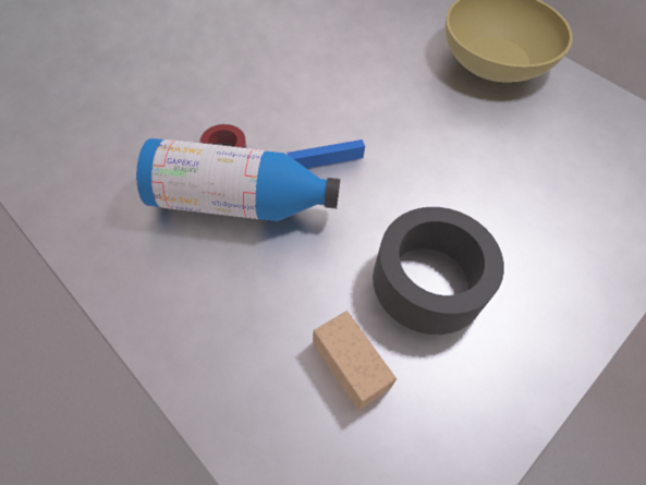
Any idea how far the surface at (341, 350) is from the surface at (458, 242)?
~159 millimeters
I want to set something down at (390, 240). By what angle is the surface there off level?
~0 deg
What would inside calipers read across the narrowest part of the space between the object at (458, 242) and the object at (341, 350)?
~40 millimeters
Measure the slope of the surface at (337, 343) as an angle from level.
~0 deg
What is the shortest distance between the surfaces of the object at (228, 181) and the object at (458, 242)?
~56 millimeters
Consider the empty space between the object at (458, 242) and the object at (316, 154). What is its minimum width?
~113 millimeters
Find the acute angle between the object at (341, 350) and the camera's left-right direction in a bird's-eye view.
~57 deg
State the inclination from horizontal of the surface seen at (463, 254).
~90 deg
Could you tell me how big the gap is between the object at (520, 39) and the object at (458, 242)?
~229 millimeters
